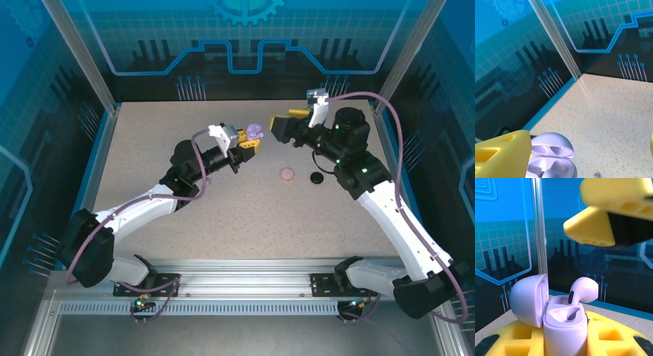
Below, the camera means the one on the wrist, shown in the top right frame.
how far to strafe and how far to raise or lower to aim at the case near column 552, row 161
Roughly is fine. 3 centimeters left and 6 centimeters down should do it.
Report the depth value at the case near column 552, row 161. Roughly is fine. About 15 centimeters.
